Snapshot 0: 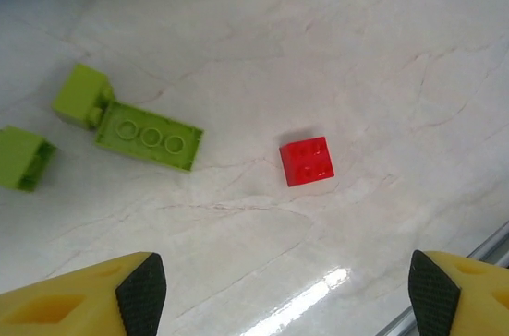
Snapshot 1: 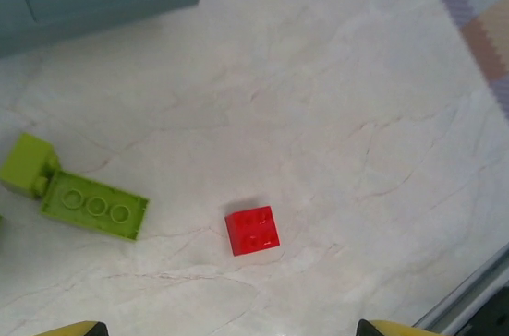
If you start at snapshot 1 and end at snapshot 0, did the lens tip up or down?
Down
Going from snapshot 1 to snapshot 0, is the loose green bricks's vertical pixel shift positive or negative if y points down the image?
Negative
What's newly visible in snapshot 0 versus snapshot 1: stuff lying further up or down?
Down
